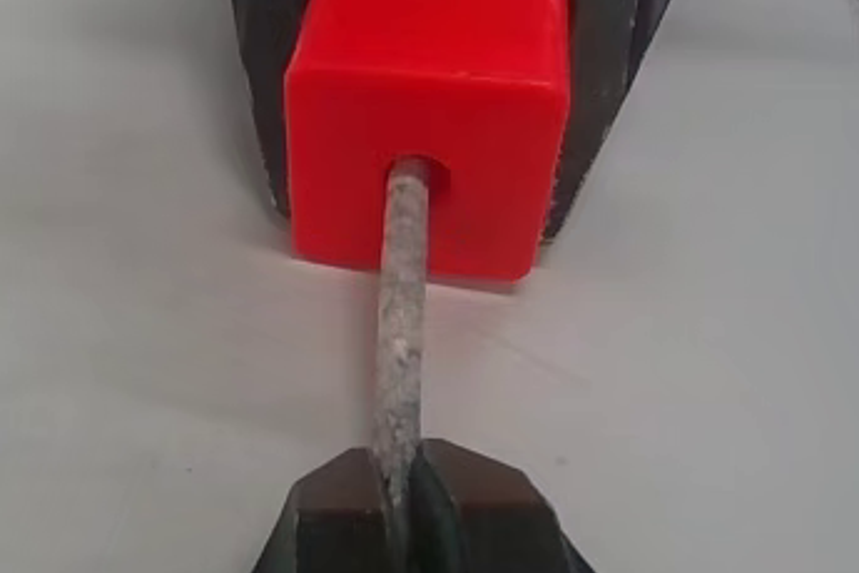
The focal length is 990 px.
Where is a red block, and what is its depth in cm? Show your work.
Location: (436, 33)
Endpoints: (288, 90), (566, 113)
Size in the image = √((566 - 288)² + (113 - 90)²) = 279 px
Physical size ≈ 2.9 cm
Distance from the camera = focal length × physical size / size in the image = 990 × 2.9 / 279 = 10.3 cm
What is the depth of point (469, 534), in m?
0.072
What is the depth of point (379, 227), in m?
0.114
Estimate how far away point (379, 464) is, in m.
0.086
